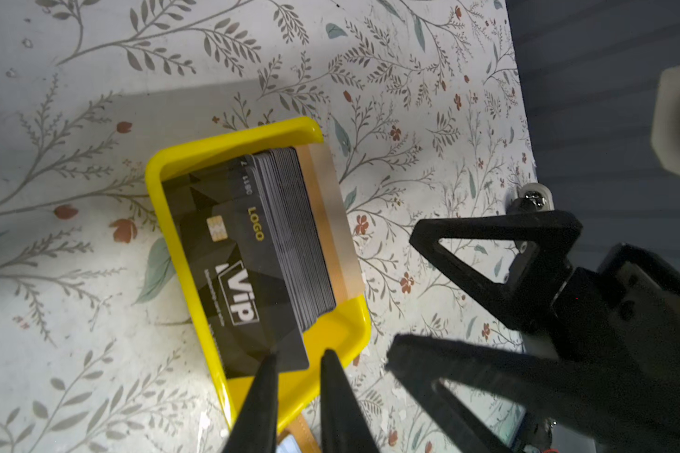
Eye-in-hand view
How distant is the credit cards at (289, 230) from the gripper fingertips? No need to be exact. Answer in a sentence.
It's 67 millimeters.
